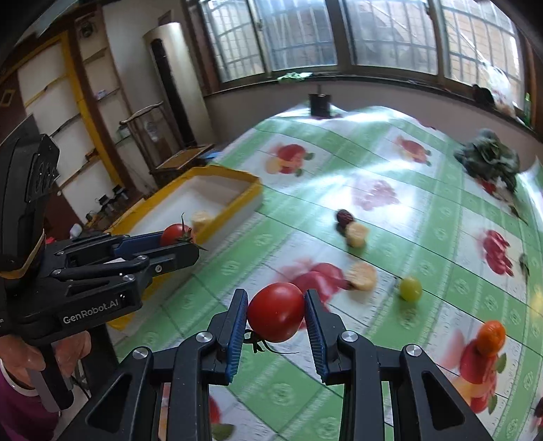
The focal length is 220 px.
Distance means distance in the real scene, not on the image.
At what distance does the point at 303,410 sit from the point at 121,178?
84.48 inches

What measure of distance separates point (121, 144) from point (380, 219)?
2132 millimetres

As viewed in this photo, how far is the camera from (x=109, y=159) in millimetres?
1485

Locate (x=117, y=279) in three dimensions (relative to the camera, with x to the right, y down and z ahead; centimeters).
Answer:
(-7.9, 2.8, 8.7)

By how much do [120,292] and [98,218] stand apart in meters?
2.07

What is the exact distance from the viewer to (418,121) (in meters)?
0.44

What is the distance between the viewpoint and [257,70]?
159.3cm

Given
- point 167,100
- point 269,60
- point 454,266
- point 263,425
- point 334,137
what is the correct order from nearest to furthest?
point 263,425 < point 454,266 < point 334,137 < point 269,60 < point 167,100

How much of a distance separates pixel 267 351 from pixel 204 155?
152.3 cm

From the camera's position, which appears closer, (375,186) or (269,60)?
(375,186)

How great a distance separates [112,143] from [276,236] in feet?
6.47

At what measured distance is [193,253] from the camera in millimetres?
153

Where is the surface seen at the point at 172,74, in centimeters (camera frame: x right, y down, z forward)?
(-81.5, -125.4, 136.8)

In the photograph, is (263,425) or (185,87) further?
(185,87)

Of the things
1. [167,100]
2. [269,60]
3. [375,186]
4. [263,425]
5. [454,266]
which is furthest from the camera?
[167,100]

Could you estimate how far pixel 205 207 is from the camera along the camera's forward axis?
1.185 ft

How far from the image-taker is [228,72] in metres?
1.78

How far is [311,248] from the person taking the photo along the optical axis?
10.05 inches

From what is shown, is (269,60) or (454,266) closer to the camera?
(454,266)

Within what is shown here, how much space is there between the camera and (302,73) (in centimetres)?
127.2

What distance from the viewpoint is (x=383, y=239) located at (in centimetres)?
24.1

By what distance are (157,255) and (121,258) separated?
4.6cm

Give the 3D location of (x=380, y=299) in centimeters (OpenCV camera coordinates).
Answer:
(10.9, 7.7, 18.6)
